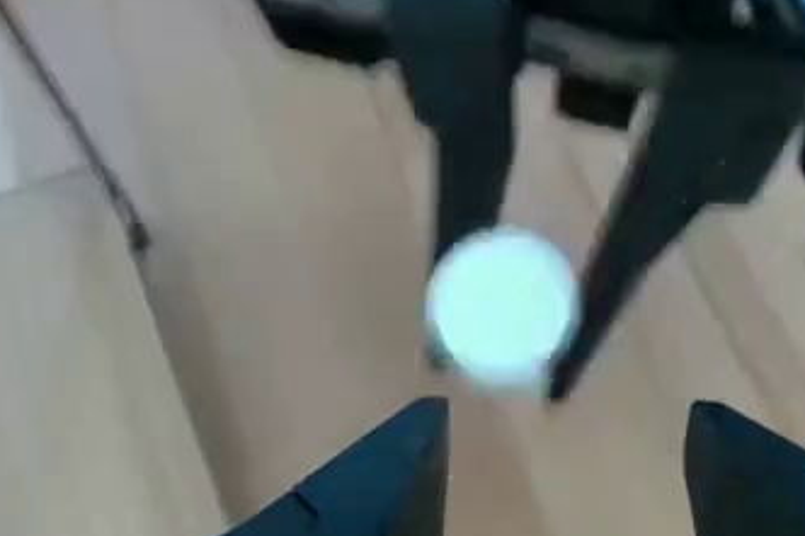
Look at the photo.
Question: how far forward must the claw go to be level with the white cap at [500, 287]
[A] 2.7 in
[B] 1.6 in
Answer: [B] 1.6 in

